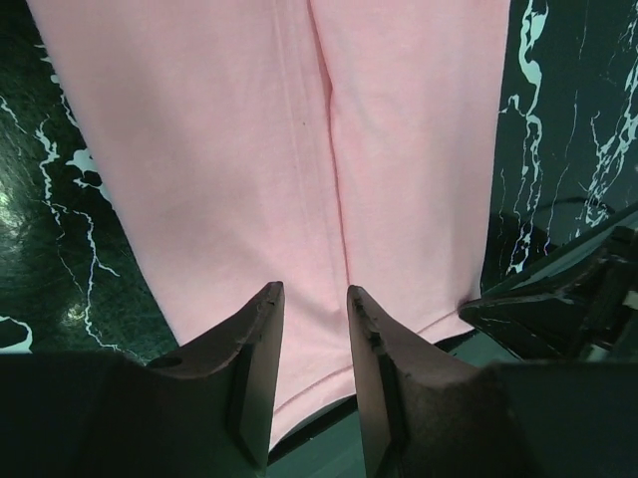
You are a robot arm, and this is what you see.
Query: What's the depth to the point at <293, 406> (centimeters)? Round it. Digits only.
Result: 26
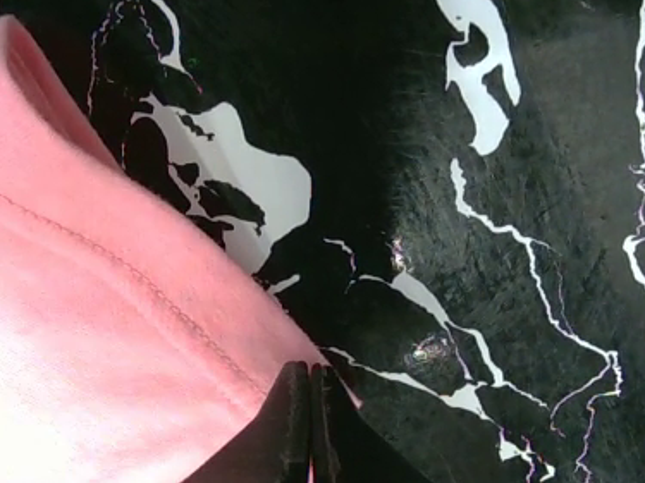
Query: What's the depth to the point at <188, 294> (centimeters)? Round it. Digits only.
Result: 14
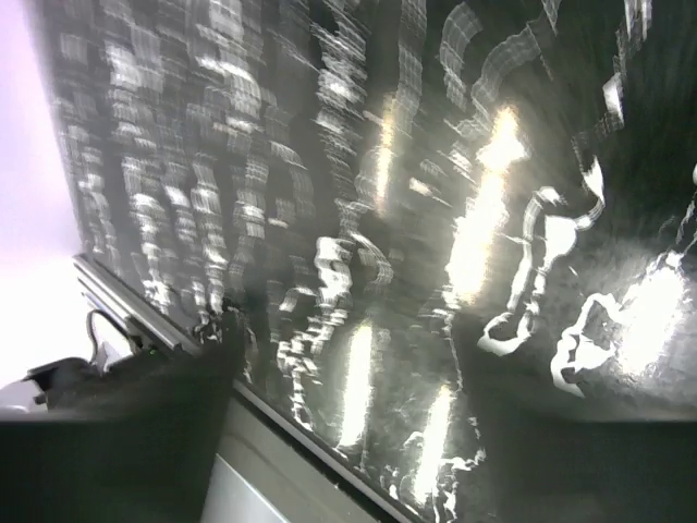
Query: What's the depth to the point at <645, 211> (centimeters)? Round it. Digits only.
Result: 18
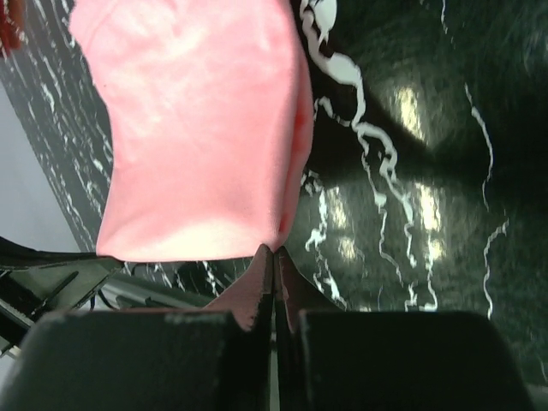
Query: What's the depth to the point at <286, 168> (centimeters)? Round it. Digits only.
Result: 17
